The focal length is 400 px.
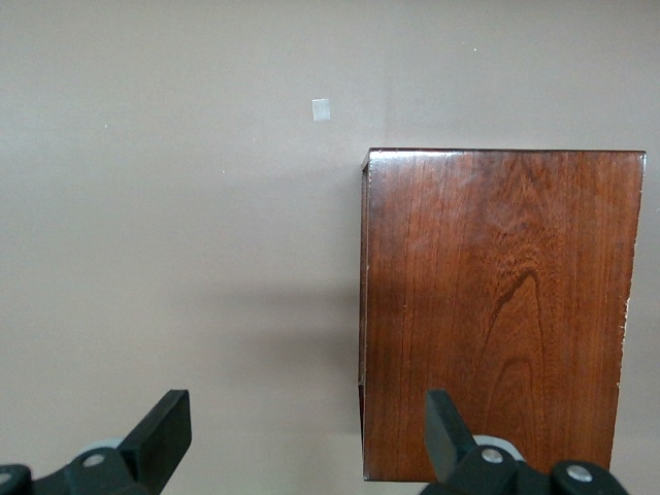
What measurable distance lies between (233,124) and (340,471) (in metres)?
0.569

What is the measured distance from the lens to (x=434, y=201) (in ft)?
1.235

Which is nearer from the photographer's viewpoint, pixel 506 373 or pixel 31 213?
pixel 506 373

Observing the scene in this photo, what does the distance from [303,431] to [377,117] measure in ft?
1.635

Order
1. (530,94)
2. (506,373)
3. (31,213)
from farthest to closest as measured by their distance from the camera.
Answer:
(31,213) → (530,94) → (506,373)

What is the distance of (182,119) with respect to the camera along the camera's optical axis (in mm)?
575

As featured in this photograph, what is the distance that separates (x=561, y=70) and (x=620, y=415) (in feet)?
1.750

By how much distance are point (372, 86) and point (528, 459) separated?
49.8 cm

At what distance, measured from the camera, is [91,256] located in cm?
60.7

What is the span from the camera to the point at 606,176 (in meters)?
0.371

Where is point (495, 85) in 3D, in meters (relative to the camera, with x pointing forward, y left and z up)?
(0.560, -0.229, 0.235)

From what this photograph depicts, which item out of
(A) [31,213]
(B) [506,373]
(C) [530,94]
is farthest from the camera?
(A) [31,213]

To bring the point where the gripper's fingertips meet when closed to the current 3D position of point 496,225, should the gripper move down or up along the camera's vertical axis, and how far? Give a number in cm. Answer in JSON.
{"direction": "up", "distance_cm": 8.8}

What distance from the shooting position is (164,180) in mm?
588

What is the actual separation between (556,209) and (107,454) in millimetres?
394

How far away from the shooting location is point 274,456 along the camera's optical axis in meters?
0.647

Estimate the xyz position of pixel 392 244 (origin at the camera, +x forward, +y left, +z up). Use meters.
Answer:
(0.383, -0.057, 0.007)

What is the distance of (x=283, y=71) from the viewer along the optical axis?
56.2 cm

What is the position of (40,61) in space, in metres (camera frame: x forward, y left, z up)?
(0.567, 0.418, 0.273)

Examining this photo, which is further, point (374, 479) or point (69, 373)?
point (69, 373)

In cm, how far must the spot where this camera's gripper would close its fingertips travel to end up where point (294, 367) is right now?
47.7

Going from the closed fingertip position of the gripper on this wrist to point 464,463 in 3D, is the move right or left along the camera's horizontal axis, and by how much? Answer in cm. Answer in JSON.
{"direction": "right", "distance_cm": 4.6}

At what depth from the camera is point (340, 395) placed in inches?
24.76

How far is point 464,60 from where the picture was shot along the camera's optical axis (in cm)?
55.6

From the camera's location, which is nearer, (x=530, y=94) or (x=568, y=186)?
(x=568, y=186)

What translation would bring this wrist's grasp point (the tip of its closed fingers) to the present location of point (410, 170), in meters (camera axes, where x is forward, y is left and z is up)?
(0.209, -0.083, 0.138)

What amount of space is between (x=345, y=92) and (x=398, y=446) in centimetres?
45.7
